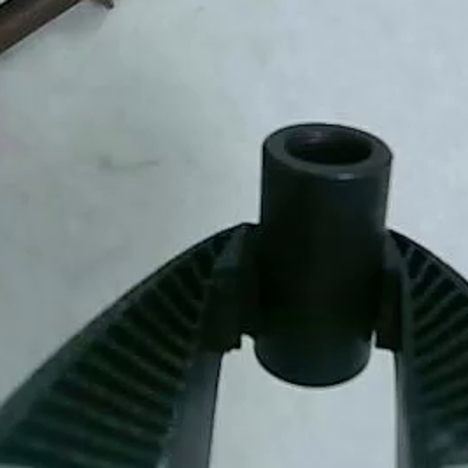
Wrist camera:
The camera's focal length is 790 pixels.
[request] From the image, estimate how long the upright black sleeve at (323, 193) really is.
[reply] Somewhere around 4.3 centimetres.
[request] How far should the jaws open to grab the upright black sleeve at (323, 193)?
[reply] 2.0 centimetres wide.
[request] Checking: how far is the upright black sleeve at (323, 193) from my camera right now?
[reply] It's about 11.6 centimetres away.
